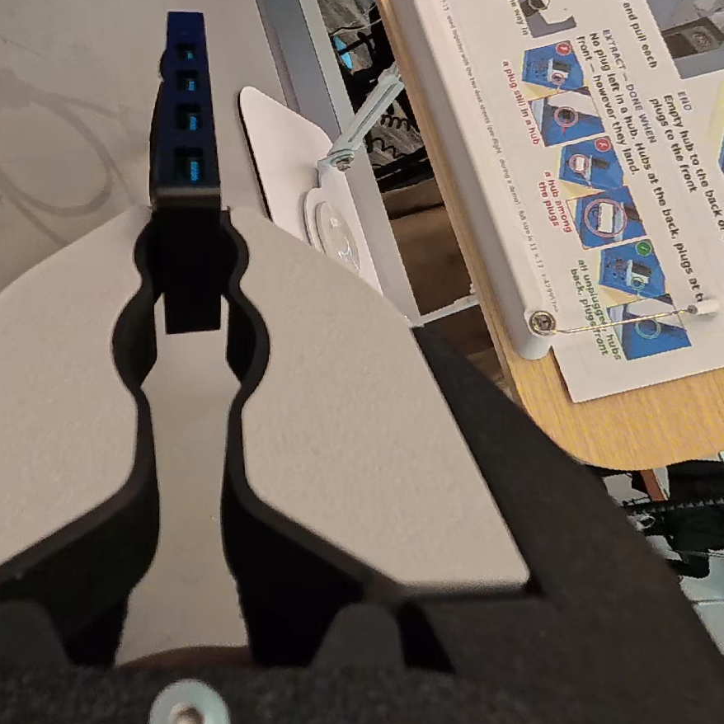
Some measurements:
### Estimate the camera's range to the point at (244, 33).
473 mm

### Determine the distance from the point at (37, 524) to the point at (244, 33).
493 mm

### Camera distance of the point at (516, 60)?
372 mm

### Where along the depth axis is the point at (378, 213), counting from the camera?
650 mm

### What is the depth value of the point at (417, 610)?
68 mm

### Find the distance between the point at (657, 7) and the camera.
386 mm

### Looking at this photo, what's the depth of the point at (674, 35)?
386 mm

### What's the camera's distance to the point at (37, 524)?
64 mm

